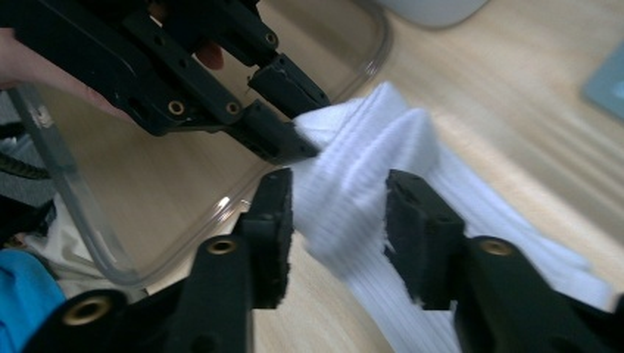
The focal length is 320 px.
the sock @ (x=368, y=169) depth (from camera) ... 11.1 centimetres
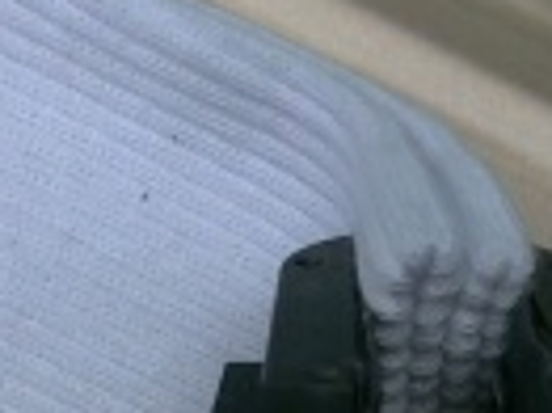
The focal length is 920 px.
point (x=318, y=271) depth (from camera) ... 9.4 centimetres
